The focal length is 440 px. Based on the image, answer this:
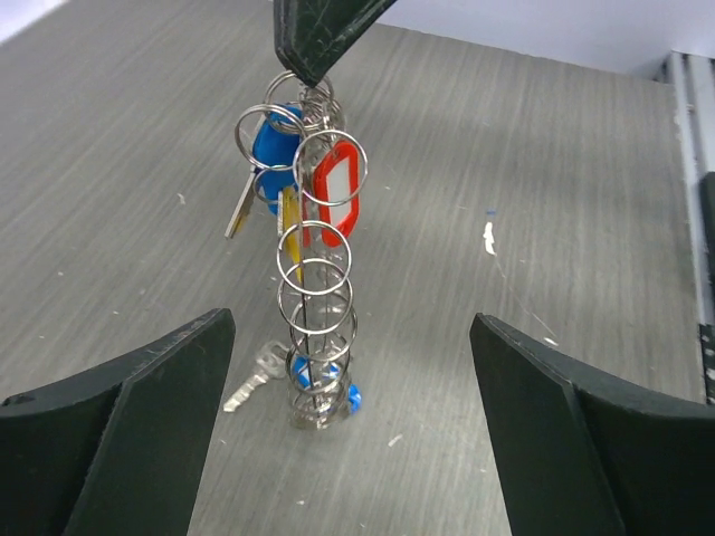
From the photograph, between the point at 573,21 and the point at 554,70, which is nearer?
the point at 554,70

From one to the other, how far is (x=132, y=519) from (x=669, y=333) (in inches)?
13.17

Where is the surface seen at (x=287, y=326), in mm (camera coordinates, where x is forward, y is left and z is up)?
(293, 47, -38)

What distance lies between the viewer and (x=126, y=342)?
0.28m

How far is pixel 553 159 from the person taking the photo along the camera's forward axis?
39.3 cm

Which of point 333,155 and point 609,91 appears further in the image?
point 609,91

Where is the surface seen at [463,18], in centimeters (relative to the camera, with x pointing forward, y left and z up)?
(53.3, -12.9, 30.9)

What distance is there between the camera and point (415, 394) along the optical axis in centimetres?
26.9

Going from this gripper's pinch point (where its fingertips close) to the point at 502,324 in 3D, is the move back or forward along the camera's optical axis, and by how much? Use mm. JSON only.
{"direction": "back", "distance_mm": 23}

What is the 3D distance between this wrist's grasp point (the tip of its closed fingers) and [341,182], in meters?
0.05

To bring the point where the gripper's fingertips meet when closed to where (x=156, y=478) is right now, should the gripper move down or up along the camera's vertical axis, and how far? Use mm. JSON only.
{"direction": "down", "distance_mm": 27}

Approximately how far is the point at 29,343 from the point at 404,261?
0.844 ft

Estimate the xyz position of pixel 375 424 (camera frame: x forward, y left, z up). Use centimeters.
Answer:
(25.8, -1.1, -9.2)

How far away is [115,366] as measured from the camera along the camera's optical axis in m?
0.09

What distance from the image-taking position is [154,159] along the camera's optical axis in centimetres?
37.9

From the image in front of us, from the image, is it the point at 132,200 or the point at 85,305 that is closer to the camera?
the point at 85,305

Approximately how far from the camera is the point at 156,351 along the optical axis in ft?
0.33

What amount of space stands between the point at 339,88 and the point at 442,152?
0.13 m

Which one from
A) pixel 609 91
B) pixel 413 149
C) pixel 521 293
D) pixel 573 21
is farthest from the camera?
pixel 573 21

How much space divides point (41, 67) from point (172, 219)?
275 millimetres

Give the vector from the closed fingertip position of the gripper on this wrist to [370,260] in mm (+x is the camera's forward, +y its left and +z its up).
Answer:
(175, -12, 24)

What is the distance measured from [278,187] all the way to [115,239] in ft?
0.78

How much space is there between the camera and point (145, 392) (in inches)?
3.42

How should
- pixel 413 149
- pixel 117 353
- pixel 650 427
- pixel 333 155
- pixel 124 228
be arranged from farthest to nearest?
pixel 413 149 > pixel 124 228 > pixel 117 353 > pixel 333 155 > pixel 650 427

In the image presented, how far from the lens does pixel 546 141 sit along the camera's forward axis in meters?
0.41

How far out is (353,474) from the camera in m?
0.24

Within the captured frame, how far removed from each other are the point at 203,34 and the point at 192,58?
0.05 meters
